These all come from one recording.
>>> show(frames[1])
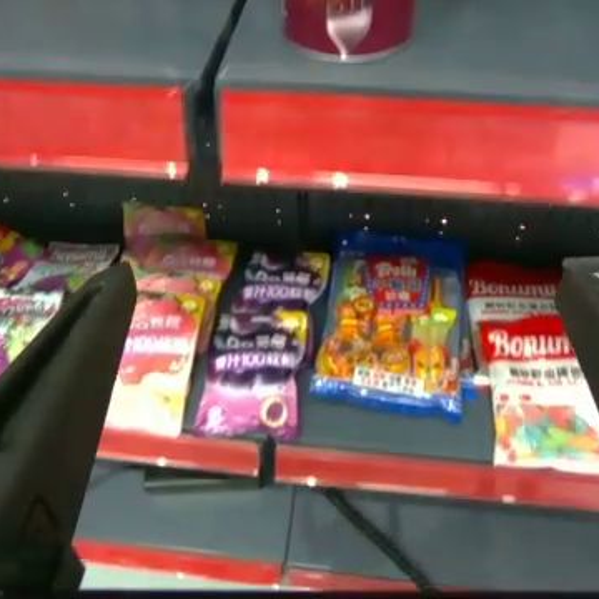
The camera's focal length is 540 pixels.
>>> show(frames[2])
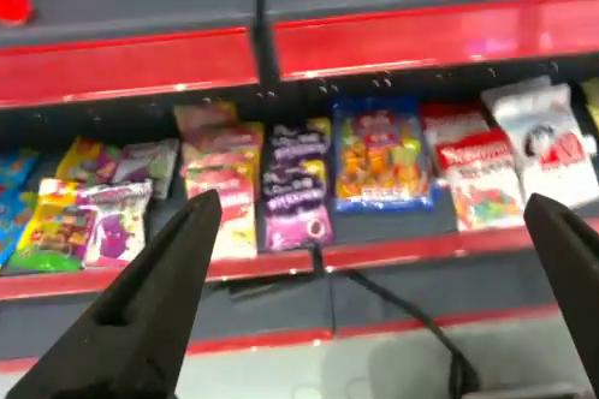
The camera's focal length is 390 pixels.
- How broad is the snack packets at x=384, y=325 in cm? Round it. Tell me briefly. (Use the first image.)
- Just about 16 centimetres.
